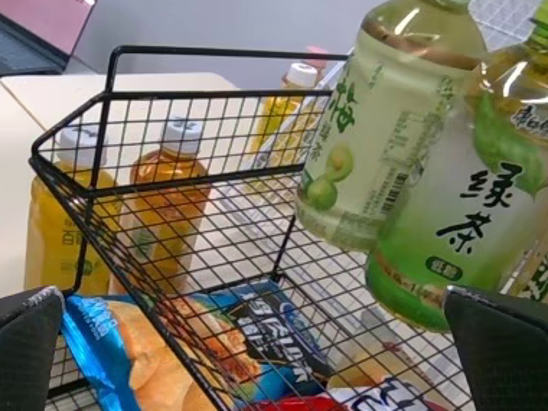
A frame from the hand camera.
Who is nearer to the camera, the point at (473, 375) or the point at (6, 361)? Answer: The point at (6, 361), by the look of it.
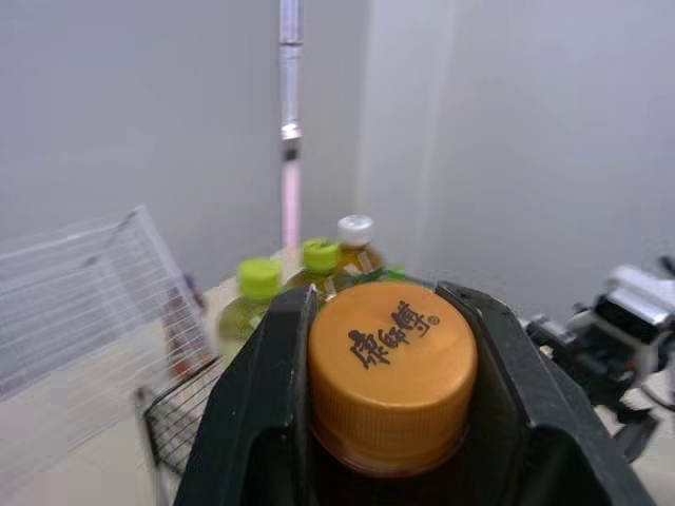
Who is nearer to the camera, the point at (431, 104) or the point at (392, 466)? Answer: The point at (392, 466), by the look of it.
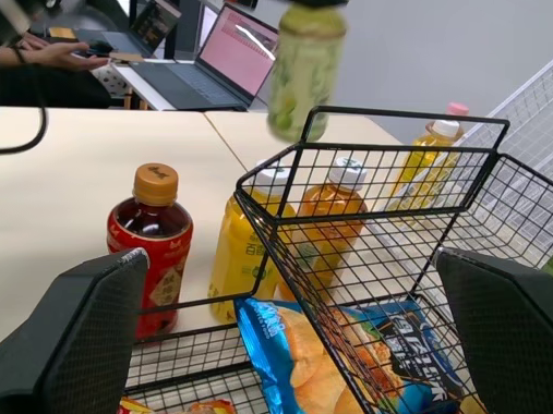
Who is nearer to the camera, the point at (146, 104) or the point at (313, 355)? Answer: The point at (313, 355), by the look of it.
